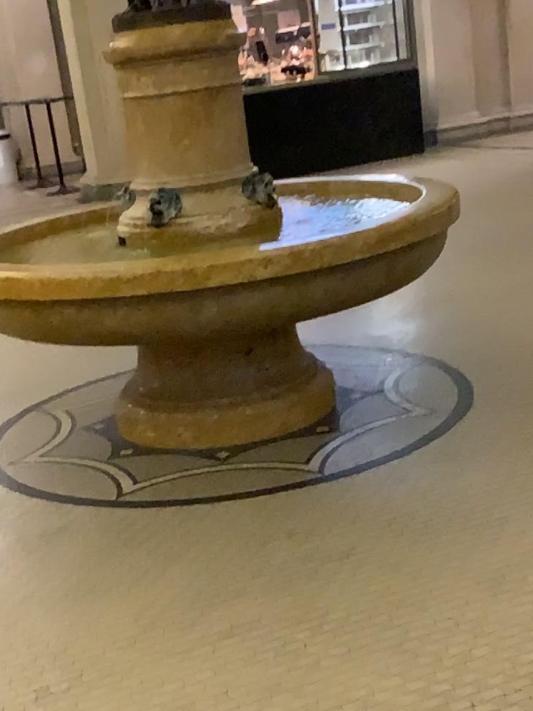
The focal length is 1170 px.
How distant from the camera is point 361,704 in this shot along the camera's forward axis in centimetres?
253

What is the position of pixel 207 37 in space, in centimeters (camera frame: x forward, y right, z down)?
(425, -21, -114)

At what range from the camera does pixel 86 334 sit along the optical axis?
12.4 feet

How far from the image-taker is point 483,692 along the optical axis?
2506 mm

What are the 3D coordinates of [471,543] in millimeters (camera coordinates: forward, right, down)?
(3238, 570, 523)

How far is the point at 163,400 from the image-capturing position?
4403mm

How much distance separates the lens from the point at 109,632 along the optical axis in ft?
9.85

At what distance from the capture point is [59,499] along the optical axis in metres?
3.95

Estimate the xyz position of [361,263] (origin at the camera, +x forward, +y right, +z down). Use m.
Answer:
(3.84, 0.31, -0.30)

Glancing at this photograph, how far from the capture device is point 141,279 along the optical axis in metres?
3.73

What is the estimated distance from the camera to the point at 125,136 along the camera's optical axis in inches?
173

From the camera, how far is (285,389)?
14.6 ft

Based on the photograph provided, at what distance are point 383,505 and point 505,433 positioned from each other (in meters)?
0.69
